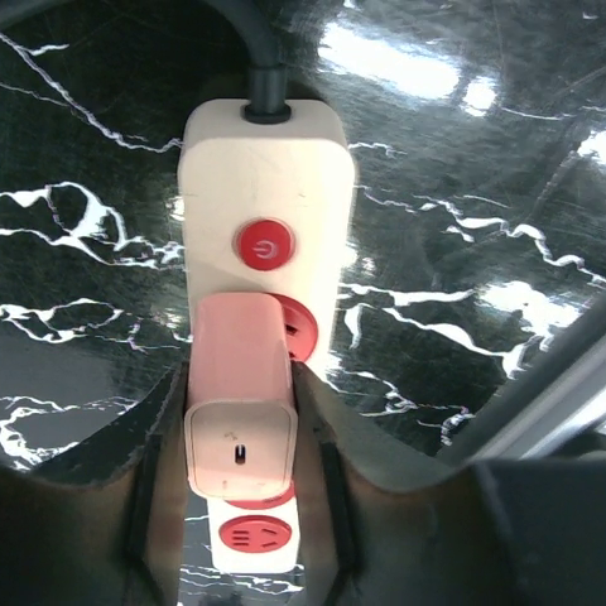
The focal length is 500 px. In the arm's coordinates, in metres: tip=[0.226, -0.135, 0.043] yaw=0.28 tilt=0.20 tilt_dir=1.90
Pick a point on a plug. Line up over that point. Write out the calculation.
Plug: pixel (239, 398)
Going straight down, the gripper lands at: (240, 372)
Offset right in the image ≈ 0.001 m
Offset up in the image ≈ 0.016 m (measured parallel to the ground, though from here the point appears below the landing spot)
Image right, in the arm's axes = (cos(yaw), sin(yaw)) = (cos(0.28), sin(0.28)) = (0.961, 0.276)
Image up, in the arm's axes = (-sin(yaw), cos(yaw)) = (-0.276, 0.961)
Move = offset right × image right + offset up × image up = 0.001 × (0.961, 0.276) + 0.016 × (-0.276, 0.961) = (-0.003, 0.016) m
New position = tip + move = (0.226, -0.135) + (-0.003, 0.016) = (0.223, -0.119) m
Distance to move = √((-0.003)² + 0.016²) = 0.016 m
Lined up already (within 0.02 m)? 0.016 < 0.02, so yes
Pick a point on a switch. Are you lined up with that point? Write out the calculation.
Switch: pixel (265, 246)
Going straight down, the gripper lands at: (240, 372)
Offset right in the image ≈ 0.007 m
Offset up in the image ≈ 0.036 m
Image right, in the arm's axes = (cos(yaw), sin(yaw)) = (cos(0.28), sin(0.28)) = (0.961, 0.276)
Image up, in the arm's axes = (-sin(yaw), cos(yaw)) = (-0.276, 0.961)
Move = offset right × image right + offset up × image up = 0.007 × (0.961, 0.276) + 0.036 × (-0.276, 0.961) = (-0.003, 0.037) m
New position = tip + move = (0.226, -0.135) + (-0.003, 0.037) = (0.223, -0.098) m
Distance to move = √((-0.003)² + 0.037²) = 0.037 m
Lined up (within 0.02 m)? 0.037 ≥ 0.02, so no
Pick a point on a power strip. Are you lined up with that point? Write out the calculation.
Power strip: pixel (267, 157)
Going straight down, the gripper lands at: (240, 372)
Offset right in the image ≈ 0.007 m
Offset up in the image ≈ 0.061 m
Image right, in the arm's axes = (cos(yaw), sin(yaw)) = (cos(0.28), sin(0.28)) = (0.961, 0.276)
Image up, in the arm's axes = (-sin(yaw), cos(yaw)) = (-0.276, 0.961)
Move = offset right × image right + offset up × image up = 0.007 × (0.961, 0.276) + 0.061 × (-0.276, 0.961) = (-0.010, 0.061) m
New position = tip + move = (0.226, -0.135) + (-0.010, 0.061) = (0.216, -0.074) m
Distance to move = √((-0.010)² + 0.061²) = 0.062 m
Lined up (within 0.02 m)? 0.062 ≥ 0.02, so no
